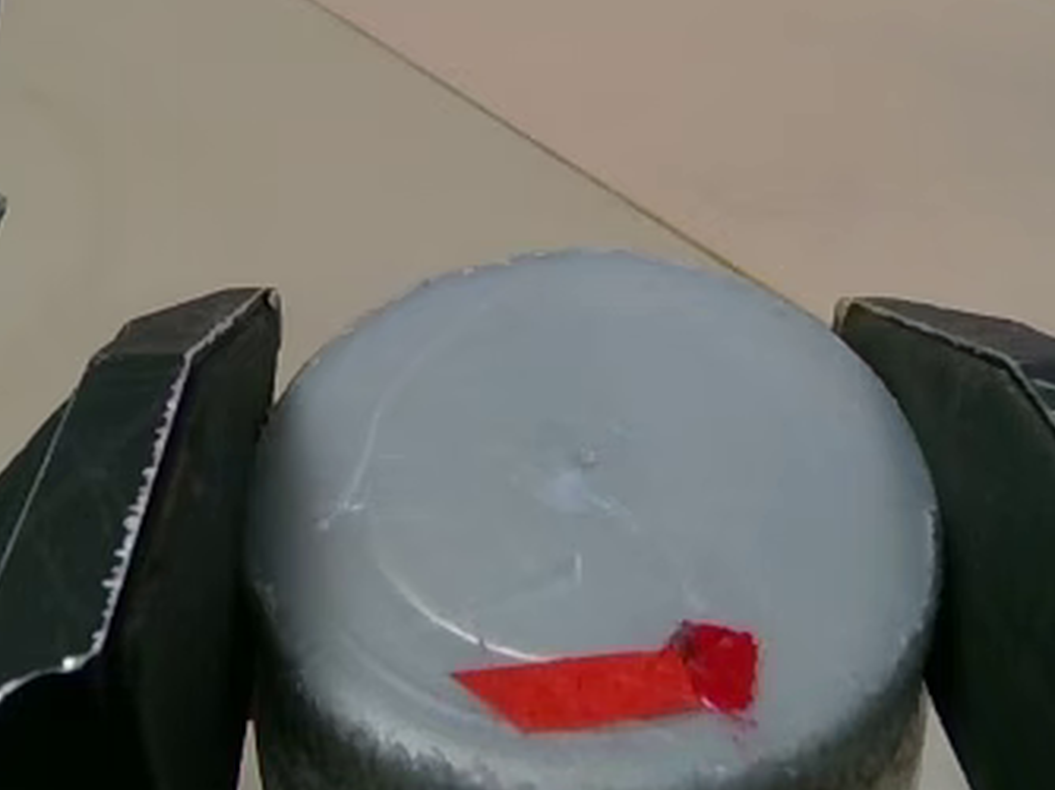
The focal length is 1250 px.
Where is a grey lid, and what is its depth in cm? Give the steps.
Position in the image: (566, 453)
Endpoints: (251, 568), (933, 568)
Span in pixels = 933 - 251 = 682 px
Actual span ~ 4.1 cm
Distance from the camera = focal length * actual span / span in pixels = 1250 * 4.1 / 682 = 7.5 cm
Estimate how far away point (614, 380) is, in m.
0.085
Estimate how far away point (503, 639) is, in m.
0.069
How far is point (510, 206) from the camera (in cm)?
42.2
